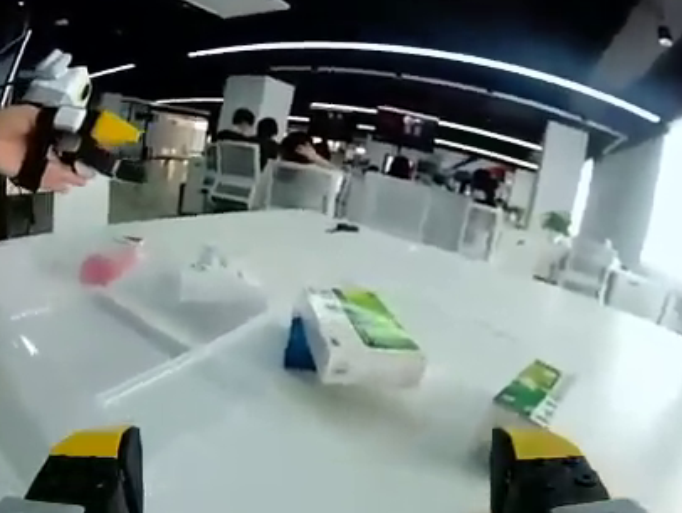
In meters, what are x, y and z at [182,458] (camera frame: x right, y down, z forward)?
(-0.095, 0.122, 0.175)

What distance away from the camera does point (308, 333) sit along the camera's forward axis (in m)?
0.293

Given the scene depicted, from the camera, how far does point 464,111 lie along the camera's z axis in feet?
16.102

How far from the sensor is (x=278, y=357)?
0.317 m

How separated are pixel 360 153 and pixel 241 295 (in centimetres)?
355.9

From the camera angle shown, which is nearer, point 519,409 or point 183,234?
point 519,409

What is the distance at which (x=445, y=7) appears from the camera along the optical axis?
2.689 m

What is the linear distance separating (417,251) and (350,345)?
755 mm

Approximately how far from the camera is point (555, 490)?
0.063 m

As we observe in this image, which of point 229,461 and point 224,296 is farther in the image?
point 224,296

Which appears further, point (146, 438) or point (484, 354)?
point (484, 354)

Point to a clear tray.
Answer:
(160, 305)

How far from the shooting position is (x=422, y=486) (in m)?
0.195

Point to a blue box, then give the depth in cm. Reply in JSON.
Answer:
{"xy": [296, 345], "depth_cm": 30.0}

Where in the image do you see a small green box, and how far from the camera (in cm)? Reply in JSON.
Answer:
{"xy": [531, 389], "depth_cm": 23.9}

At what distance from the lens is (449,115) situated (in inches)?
194.88

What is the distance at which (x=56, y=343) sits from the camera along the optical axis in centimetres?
23.0

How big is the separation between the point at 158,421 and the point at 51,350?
12.9 cm

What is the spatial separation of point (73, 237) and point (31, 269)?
167 millimetres

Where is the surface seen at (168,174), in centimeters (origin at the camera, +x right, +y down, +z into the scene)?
(-231.9, -115.1, 435.7)
